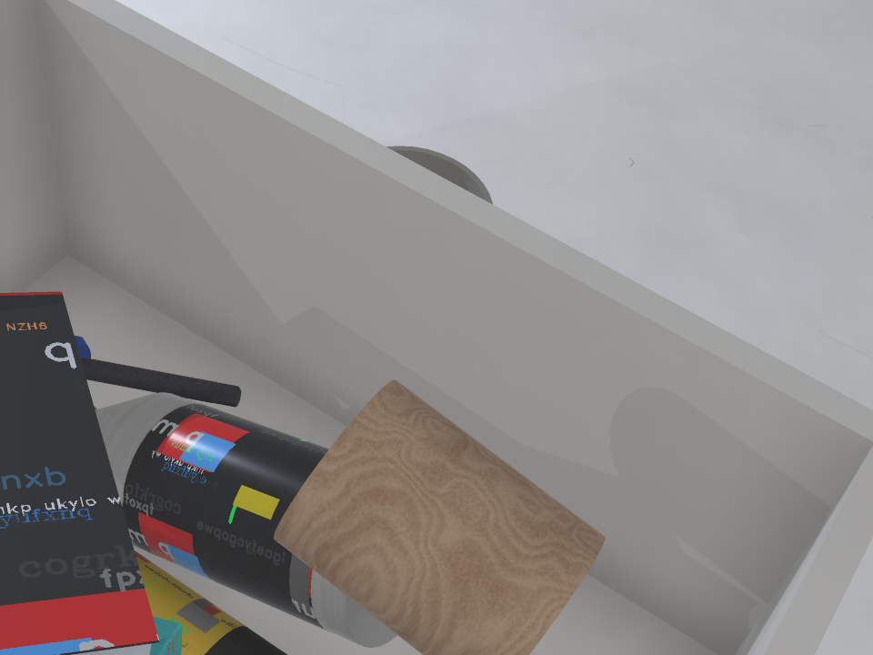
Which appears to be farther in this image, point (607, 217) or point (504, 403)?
point (607, 217)

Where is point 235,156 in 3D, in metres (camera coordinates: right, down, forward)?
(-0.082, -0.070, 0.544)

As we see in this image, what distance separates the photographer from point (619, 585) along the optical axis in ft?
1.92

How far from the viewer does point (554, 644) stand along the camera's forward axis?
570mm

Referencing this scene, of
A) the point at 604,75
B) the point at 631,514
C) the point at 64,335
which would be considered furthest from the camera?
the point at 604,75

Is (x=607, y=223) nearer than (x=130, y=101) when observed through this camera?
No

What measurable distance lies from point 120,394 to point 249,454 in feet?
0.53

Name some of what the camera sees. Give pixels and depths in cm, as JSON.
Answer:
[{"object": "cylinder", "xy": [436, 533], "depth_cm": 38.8}]

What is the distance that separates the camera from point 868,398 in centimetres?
68.2

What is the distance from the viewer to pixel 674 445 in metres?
0.51

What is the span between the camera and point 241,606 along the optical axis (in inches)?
22.17

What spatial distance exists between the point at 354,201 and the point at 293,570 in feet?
0.48

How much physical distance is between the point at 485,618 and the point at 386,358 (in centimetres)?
20.5

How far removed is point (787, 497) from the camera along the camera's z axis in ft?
1.60

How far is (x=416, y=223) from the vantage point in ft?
1.67

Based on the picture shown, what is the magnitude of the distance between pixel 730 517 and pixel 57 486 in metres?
0.25

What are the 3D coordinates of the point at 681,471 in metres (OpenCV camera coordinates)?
(0.094, 0.055, 0.512)

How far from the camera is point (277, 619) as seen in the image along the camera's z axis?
56.1 cm
